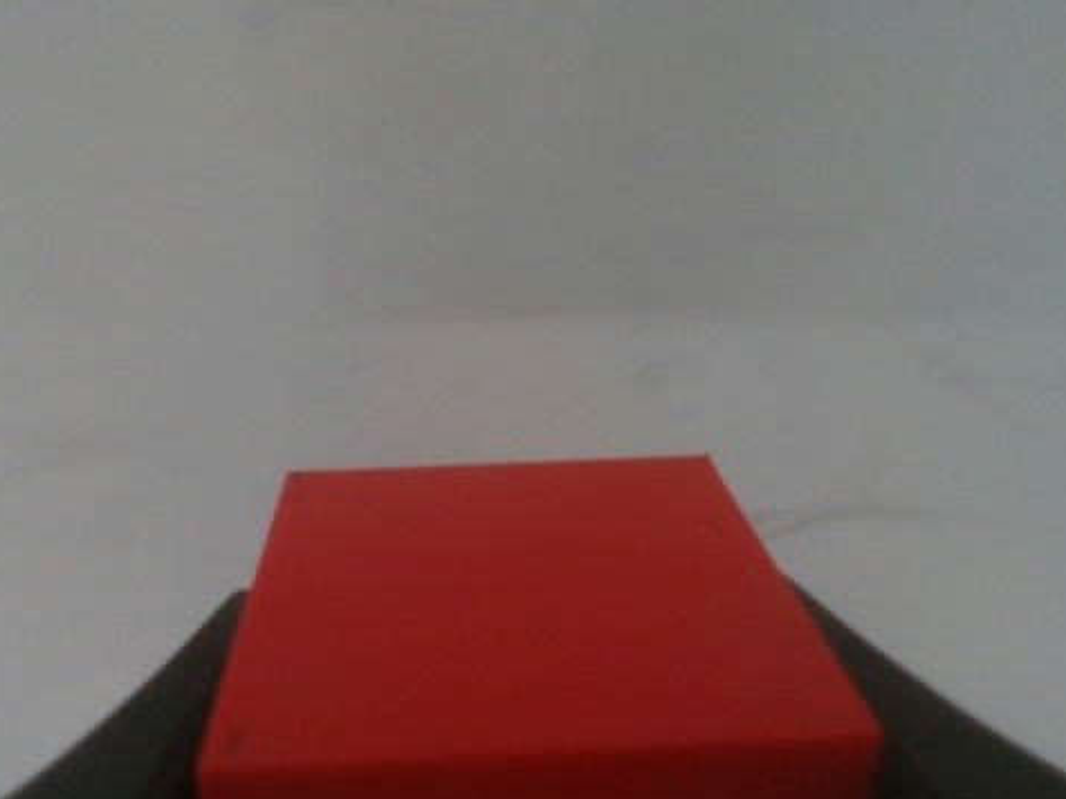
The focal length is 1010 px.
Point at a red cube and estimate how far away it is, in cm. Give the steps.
Position in the image: (526, 636)
Opposite edges: (236, 632), (818, 632)
Size in the image = 818 - 236 = 582 px
Real size ≈ 5.6 cm
Depth = focal length · real size / size in the image = 1010 · 5.6 / 582 = 9.7 cm
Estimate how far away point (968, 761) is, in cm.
7.7
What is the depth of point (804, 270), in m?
0.175
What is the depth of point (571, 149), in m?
0.164
